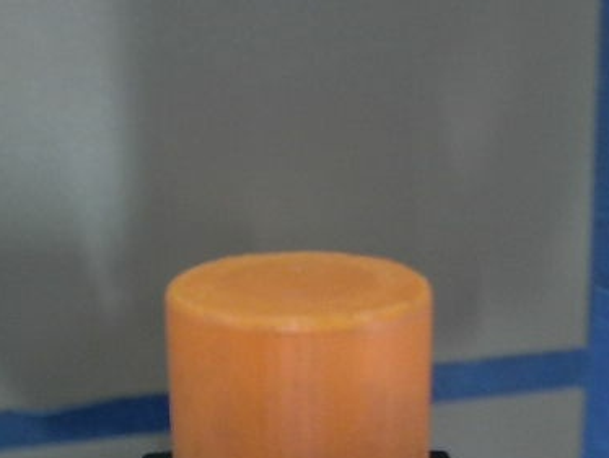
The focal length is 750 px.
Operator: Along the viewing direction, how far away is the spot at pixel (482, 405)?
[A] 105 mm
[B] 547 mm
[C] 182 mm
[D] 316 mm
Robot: [C] 182 mm
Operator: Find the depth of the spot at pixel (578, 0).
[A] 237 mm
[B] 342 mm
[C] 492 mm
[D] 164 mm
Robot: [D] 164 mm
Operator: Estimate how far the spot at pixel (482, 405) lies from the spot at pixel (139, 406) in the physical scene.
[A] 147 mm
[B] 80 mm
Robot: [B] 80 mm
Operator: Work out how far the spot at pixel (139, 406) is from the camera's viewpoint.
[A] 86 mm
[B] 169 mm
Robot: [B] 169 mm
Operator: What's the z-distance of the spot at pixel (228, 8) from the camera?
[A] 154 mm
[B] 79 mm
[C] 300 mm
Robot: [A] 154 mm
